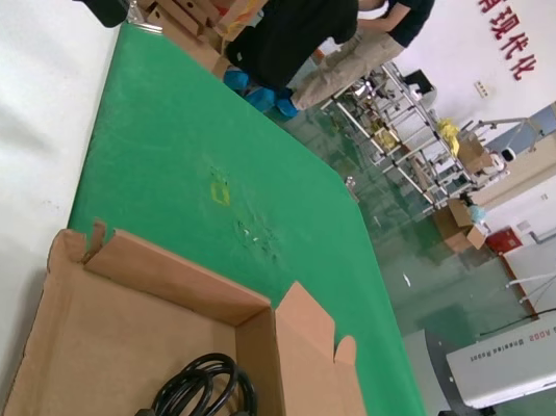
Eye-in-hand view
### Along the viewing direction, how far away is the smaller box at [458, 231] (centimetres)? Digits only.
498.2

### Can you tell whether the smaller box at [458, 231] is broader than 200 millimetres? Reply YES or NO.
YES

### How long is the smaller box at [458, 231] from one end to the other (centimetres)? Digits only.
59.9

